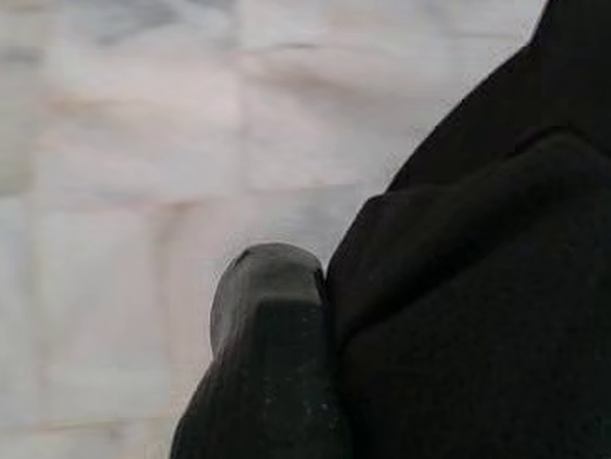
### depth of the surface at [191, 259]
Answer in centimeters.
That's 79.8 cm.

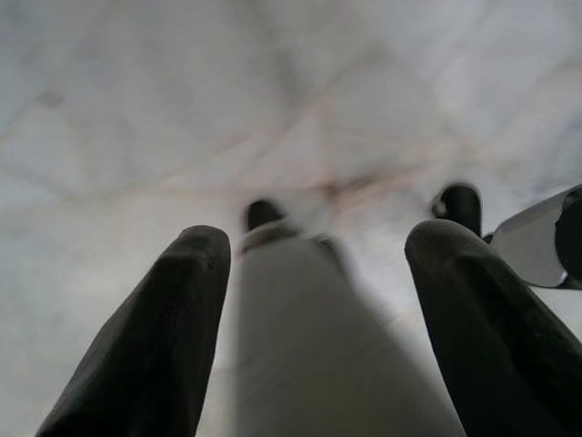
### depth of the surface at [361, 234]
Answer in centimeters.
That's 64.2 cm.

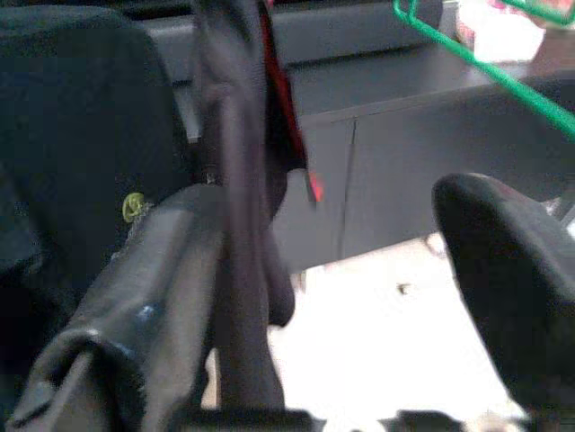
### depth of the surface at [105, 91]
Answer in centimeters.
That's 24.5 cm.

